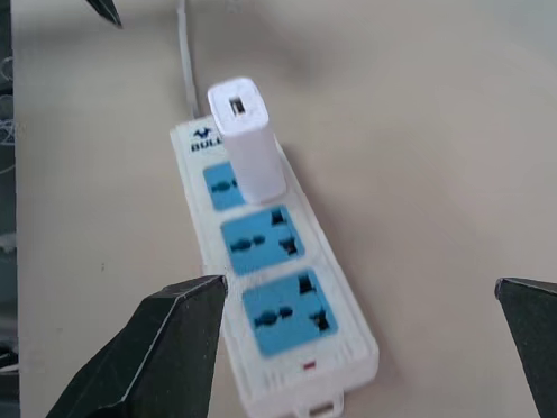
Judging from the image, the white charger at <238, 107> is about 58 mm long.
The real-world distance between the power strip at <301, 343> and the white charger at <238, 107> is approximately 106 mm.
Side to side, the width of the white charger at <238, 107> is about 22 mm.
